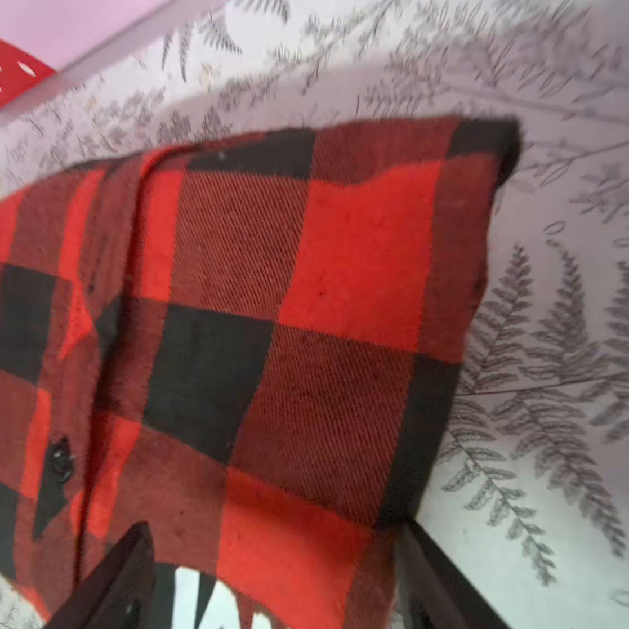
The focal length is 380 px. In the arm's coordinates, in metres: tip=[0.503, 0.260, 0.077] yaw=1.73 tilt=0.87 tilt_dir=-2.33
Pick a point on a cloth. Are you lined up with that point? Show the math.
Cloth: at (218, 303)
Spot straight below the gripper: (296, 532)
Error right in the picture ~ -0.020 m
Error up in the picture ~ 0.062 m
Picture right, in the arm's axes = (cos(yaw), sin(yaw)) = (cos(1.73), sin(1.73)) = (-0.159, 0.987)
Picture up, in the arm's axes = (-sin(yaw), cos(yaw)) = (-0.987, -0.159)
Move = error right * picture right + error up * picture up = -0.020 * (-0.159, 0.987) + 0.062 * (-0.987, -0.159) = (-0.058, -0.030) m
Goal = tip + move = (0.503, 0.260) + (-0.058, -0.030) = (0.445, 0.230) m
Length of the move = sqrt((-0.058)**2 + (-0.030)**2) = 0.065 m
Lined up (within 0.02 m)? 0.065 >= 0.02, so no
